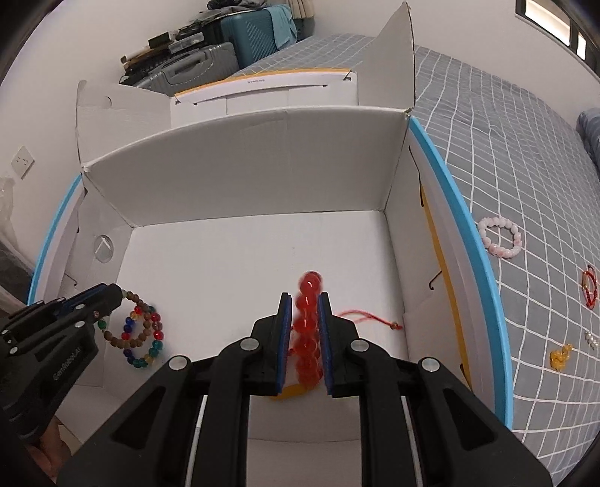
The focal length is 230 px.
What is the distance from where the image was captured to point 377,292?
19.6 cm

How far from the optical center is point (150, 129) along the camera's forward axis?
280 millimetres

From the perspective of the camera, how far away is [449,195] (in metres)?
0.11

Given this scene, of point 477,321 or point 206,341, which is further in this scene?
point 206,341

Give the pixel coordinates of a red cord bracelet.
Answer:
(590, 287)

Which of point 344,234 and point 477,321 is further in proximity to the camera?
point 344,234

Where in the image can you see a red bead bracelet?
(308, 318)

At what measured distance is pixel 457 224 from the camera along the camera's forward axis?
99 millimetres

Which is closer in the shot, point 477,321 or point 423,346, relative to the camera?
point 477,321

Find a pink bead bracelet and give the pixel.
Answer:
[501,237]

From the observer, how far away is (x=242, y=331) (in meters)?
0.18

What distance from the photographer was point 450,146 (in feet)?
1.06

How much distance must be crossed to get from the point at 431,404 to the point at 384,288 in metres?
0.15

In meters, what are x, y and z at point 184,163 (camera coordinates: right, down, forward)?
(-0.110, -0.073, 0.180)

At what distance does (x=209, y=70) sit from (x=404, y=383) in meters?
0.92

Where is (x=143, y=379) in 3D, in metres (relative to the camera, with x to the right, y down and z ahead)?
(-0.162, 0.135, 0.158)

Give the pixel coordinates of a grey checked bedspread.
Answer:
(506, 157)

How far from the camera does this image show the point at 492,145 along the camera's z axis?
0.34m

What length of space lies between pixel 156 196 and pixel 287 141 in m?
0.16

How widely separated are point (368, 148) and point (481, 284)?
135 millimetres

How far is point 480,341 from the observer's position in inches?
2.97
